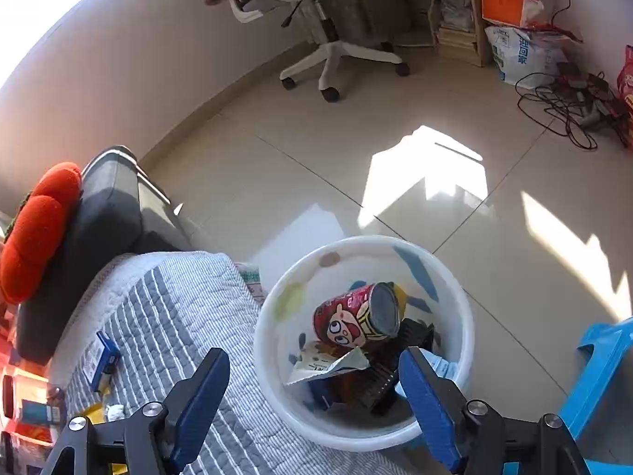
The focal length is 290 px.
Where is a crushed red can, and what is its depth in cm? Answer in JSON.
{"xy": [363, 314], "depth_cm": 25.1}
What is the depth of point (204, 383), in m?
0.087
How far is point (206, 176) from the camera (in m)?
1.003
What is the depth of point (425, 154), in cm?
67.4
